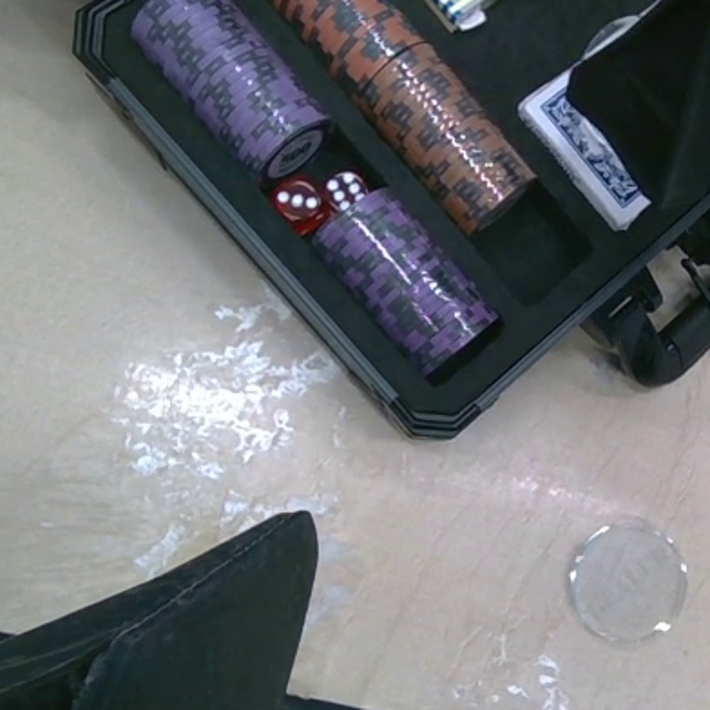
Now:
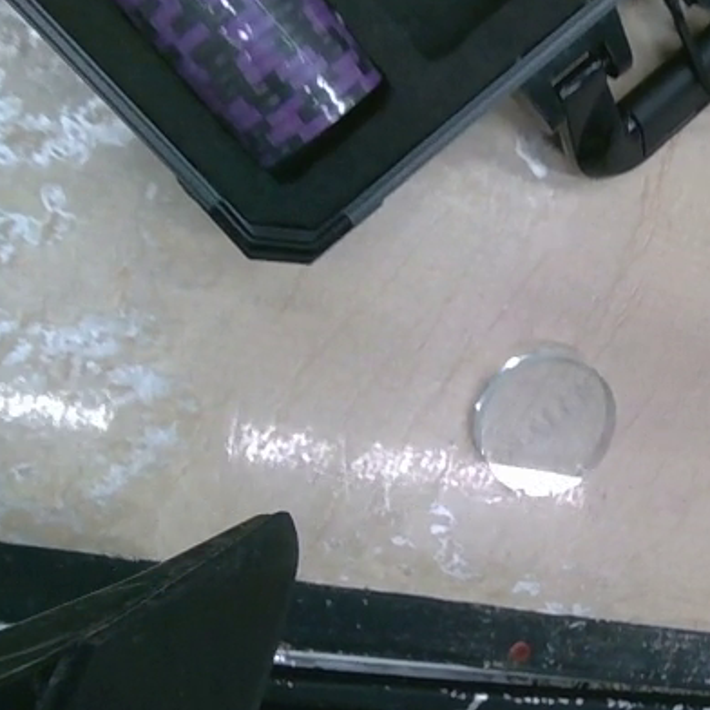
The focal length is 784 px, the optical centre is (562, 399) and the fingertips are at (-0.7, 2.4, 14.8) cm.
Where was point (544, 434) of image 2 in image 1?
[629, 593]
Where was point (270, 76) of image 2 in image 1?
[433, 315]
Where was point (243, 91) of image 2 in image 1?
[417, 325]
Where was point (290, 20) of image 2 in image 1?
[445, 284]
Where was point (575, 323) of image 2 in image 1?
[645, 500]
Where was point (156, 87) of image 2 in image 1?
[363, 330]
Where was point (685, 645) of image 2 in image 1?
out of view
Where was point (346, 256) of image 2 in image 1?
[471, 451]
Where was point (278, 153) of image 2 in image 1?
[435, 362]
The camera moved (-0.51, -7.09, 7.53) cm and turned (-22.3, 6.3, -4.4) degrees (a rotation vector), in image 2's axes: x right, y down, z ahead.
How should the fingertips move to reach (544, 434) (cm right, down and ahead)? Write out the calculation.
Same point in image 1: (629, 593)
Lens distortion: small
Without the rotation = (629, 593) rotated by (22.3, -6.3, 4.4) degrees = (538, 284)
Disparity in y = 284 - 434 = -150 px
Pixels from centre = 284 - 399 = -115 px
Depth = (focal length · move down - pixels from centre · move ahead) / disparity = (784 · (-7.09) - (-115) · 7.53) / (-150) = (-5558.56 - (-865.95)) / (-150) = -4692.61 / (-150) = 31.3 cm
Right of the camera = (x - centre x) · depth / focal length = (544 - 562) · 31.3 / 784 = -0.7 cm
Down from the camera = (y - centre y) · depth / focal length = (434 - 399) · 31.3 / 784 = 1.4 cm
Offset = (right, down, depth) - fingertips = (-0.7, 1.4, 31.3) - (-0.7, 2.4, 14.8) = (0.0, -1.0, 16.5) cm
Would closing now pinch that exact spot? no
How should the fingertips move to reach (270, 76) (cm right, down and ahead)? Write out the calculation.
Same point in image 1: (433, 315)
Lens distortion: small
Without the rotation = (433, 315) rotated by (22.3, -6.3, 4.4) degrees = (338, -48)
Disparity in y = -48 - 76 = -124 px
Pixels from centre = -48 - 399 = -447 px
Depth = (focal length · move down - pixels from centre · move ahead) / disparity = (784 · (-7.09) - (-447) · 7.53) / (-124) = (-5558.56 - (-3365.91)) / (-124) = -2192.65 / (-124) = 17.7 cm
Right of the camera = (x - centre x) · depth / focal length = (270 - 562) · 17.7 / 784 = -6.6 cm
Down from the camera = (y - centre y) · depth / focal length = (76 - 399) · 17.7 / 784 = -7.3 cm
Offset = (right, down, depth) - fingertips = (-6.6, -7.3, 17.7) - (-0.7, 2.4, 14.8) = (-5.9, -9.7, 2.9) cm
Would closing now pinch that exact spot? no
